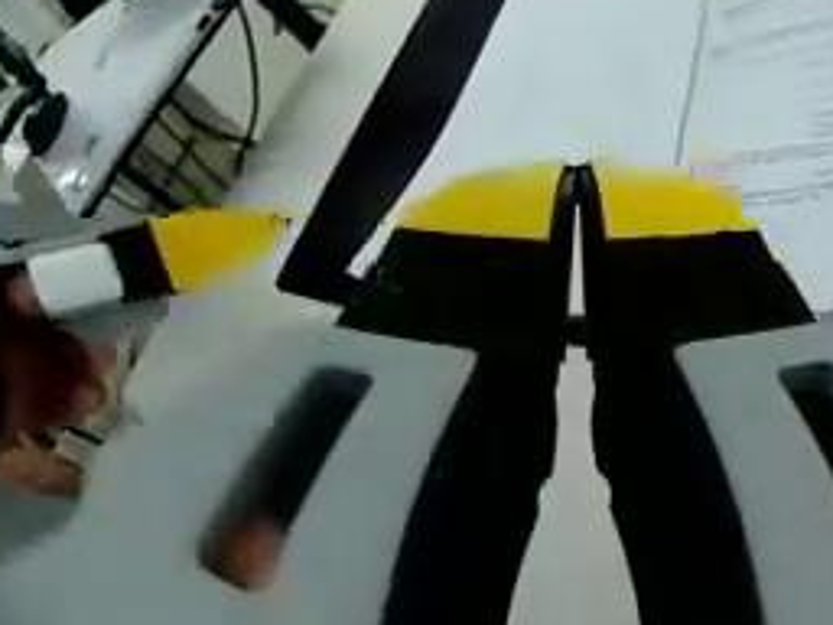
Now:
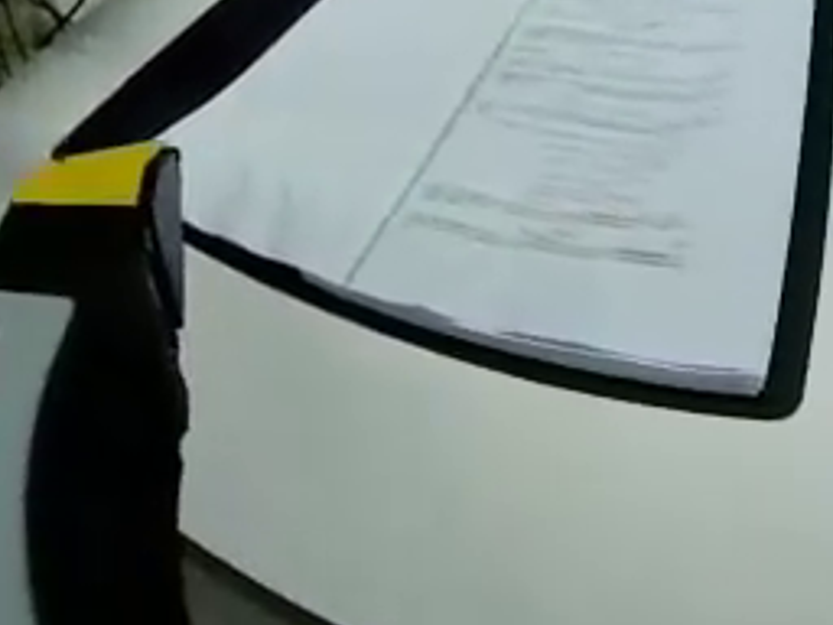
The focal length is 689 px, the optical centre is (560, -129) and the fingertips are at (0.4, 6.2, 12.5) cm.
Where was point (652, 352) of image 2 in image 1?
out of view
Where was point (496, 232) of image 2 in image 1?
[789, 187]
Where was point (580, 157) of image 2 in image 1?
out of view
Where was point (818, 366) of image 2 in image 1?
out of view
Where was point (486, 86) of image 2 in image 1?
[711, 30]
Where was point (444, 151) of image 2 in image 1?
[695, 119]
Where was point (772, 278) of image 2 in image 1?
out of view
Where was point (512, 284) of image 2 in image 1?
out of view
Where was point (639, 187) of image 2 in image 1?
out of view
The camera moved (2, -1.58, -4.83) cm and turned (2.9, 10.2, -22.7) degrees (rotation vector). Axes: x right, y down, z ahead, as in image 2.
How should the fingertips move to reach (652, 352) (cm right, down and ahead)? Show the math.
Same point in image 1: out of view, so can't triangulate
Estimated depth: about 21.0 cm
Right of the camera: about 3.4 cm
Down from the camera: about 18.0 cm
Offset = (right, down, depth) - fingertips = (3.4, 18.0, 21.0) - (0.4, 6.2, 12.5) = (3.0, 11.8, 8.5) cm
Would closing now pinch that exact spot? no
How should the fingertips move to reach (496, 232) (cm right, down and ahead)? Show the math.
Same point in image 1: (789, 187)
Lens distortion: large, but it mostly cancels out here
Corrected for the turn = (789, 187) rotated by (-2.9, -10.2, 22.7) degrees = (522, 261)
Disparity in y = 261 - 232 = 29 px
Pixels from centre = 261 - (-129) = 390 px
Depth = (focal length * move down - pixels from centre * move ahead) / disparity = (689 * (-1.58) - 390 * (-4.83)) / 29 = (-1088.62 - (-1883.7)) / 29 = 795.08 / 29 = 27.4 cm
Right of the camera: about -2.8 cm
Down from the camera: about 16.0 cm
Offset = (right, down, depth) - fingertips = (-2.8, 16.0, 27.4) - (0.4, 6.2, 12.5) = (-3.2, 9.8, 14.9) cm
Would closing now pinch that exact spot? no
